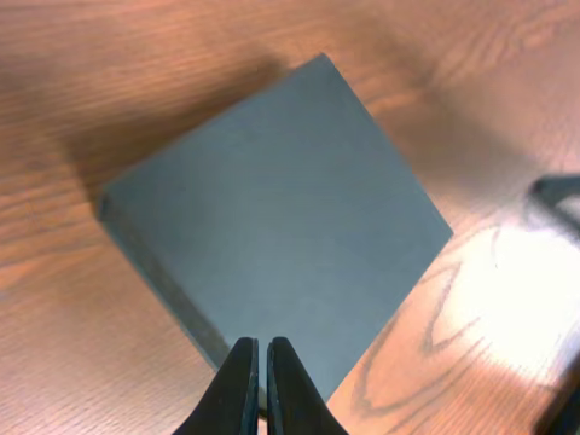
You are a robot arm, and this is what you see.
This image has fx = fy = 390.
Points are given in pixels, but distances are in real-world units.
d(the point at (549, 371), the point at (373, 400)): 25.1 centimeters.
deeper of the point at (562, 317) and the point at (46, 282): The point at (562, 317).
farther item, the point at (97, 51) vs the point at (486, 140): The point at (486, 140).
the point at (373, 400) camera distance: 35.5 centimeters.
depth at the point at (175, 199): 22.5 centimeters.
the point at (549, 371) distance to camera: 47.1 centimeters.
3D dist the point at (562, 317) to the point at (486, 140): 23.6 centimeters.
